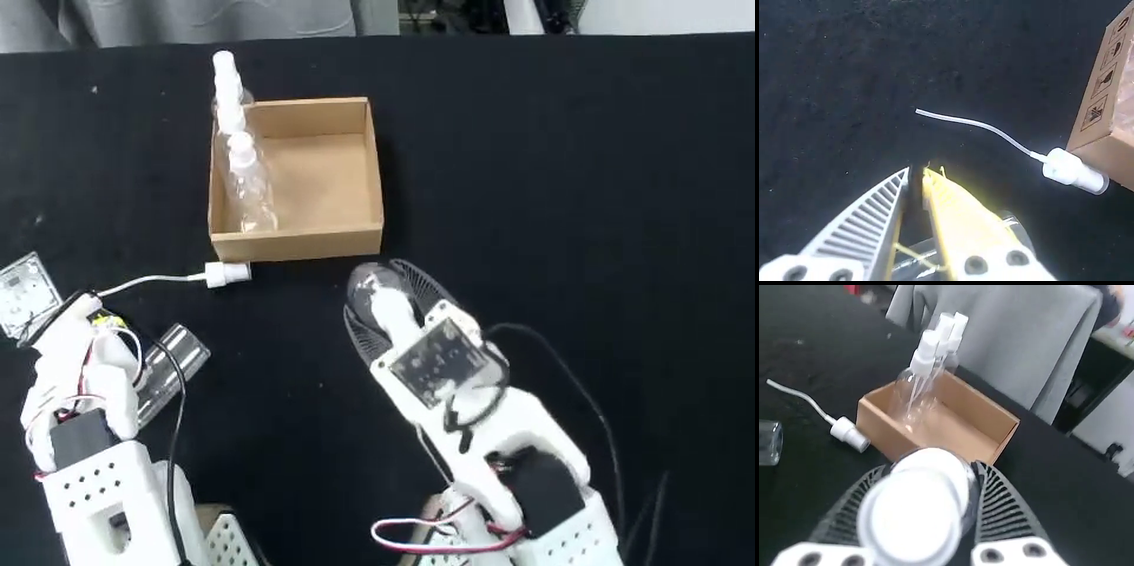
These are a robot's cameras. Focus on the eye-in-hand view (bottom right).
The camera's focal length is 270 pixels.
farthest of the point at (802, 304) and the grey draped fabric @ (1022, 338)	The grey draped fabric @ (1022, 338).
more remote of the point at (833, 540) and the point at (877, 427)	The point at (877, 427).
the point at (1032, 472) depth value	35.8 cm.
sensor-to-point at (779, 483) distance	24.7 cm.
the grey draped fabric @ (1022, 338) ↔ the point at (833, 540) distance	59.9 cm.
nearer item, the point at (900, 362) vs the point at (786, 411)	The point at (786, 411).
